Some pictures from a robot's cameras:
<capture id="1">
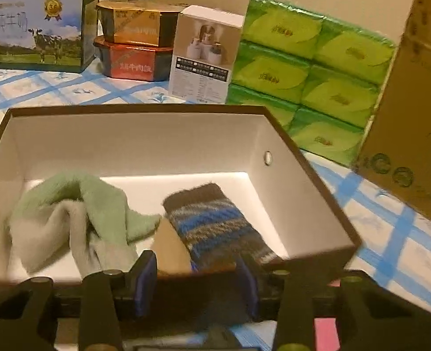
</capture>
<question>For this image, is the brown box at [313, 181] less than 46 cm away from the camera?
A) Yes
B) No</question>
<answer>A</answer>
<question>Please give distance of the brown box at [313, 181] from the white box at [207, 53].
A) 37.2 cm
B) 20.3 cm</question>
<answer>A</answer>
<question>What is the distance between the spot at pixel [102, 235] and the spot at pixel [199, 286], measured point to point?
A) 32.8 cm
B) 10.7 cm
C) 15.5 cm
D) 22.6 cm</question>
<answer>C</answer>
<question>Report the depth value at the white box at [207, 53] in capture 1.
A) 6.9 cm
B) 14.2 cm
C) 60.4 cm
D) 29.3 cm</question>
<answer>C</answer>
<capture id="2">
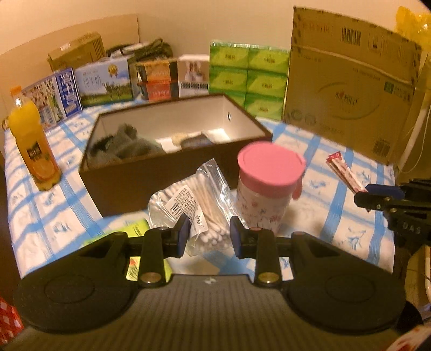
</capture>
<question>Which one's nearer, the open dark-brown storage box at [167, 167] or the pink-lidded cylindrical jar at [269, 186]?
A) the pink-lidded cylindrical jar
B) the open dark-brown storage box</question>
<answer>A</answer>
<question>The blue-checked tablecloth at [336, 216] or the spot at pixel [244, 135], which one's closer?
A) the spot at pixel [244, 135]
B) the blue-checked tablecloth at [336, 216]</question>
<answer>B</answer>
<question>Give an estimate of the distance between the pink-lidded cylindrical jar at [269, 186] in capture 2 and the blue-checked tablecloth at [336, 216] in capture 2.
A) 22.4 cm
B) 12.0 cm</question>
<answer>A</answer>
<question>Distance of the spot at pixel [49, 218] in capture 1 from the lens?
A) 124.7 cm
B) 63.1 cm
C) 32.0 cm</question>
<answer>C</answer>
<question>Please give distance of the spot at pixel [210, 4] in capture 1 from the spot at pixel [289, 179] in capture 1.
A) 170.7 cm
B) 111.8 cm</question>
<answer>B</answer>
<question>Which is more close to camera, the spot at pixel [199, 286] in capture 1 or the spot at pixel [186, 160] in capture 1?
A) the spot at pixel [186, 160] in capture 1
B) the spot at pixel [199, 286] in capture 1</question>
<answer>B</answer>
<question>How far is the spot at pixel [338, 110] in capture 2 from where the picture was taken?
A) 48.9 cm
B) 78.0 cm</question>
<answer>A</answer>
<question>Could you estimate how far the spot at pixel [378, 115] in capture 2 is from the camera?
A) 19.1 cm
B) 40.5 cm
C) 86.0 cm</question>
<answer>B</answer>
